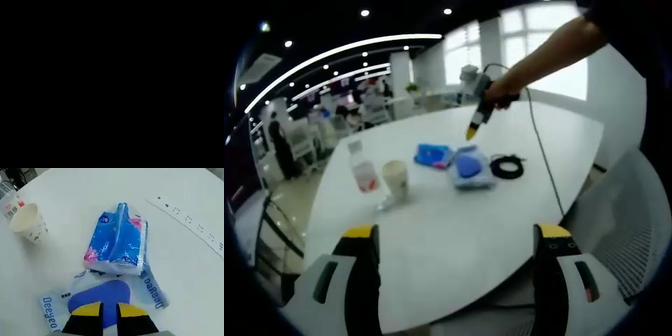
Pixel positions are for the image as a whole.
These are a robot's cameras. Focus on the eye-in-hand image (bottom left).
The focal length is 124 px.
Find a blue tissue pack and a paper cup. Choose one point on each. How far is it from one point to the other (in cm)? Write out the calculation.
Blue tissue pack: at (118, 244), depth ≈ 20.3 cm
Paper cup: at (27, 223), depth ≈ 19.5 cm
Offset in the image plane ≈ 17.6 cm
Depth offset = 20.3 - 19.5 = 0.8 cm
Straight-line distance = √(offset in the image plane² + depth offset²) = √(17.6² + 0.8²) = 17.6 cm
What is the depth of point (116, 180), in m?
0.349
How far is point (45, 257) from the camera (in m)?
0.243
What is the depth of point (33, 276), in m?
0.224
